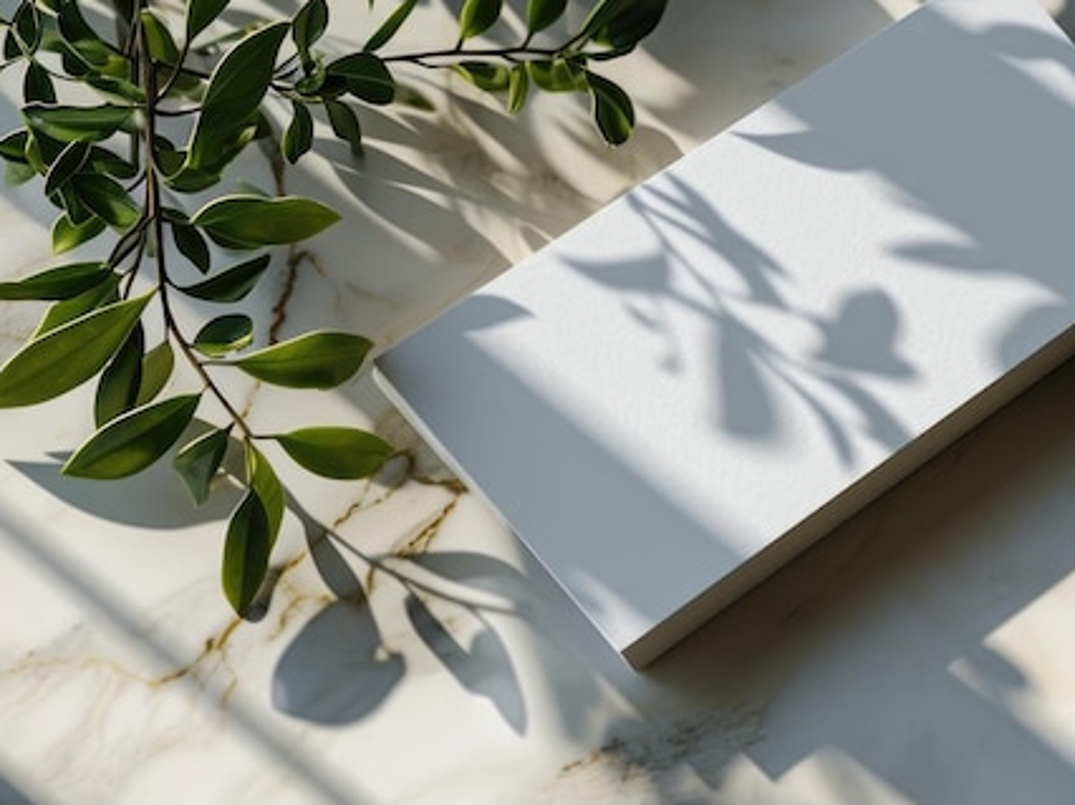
Prompt: please estimate depth for the green leaf at (251, 533)
A rough figure will do. Tell me briefly.
Response: Looks like 44 centimetres.

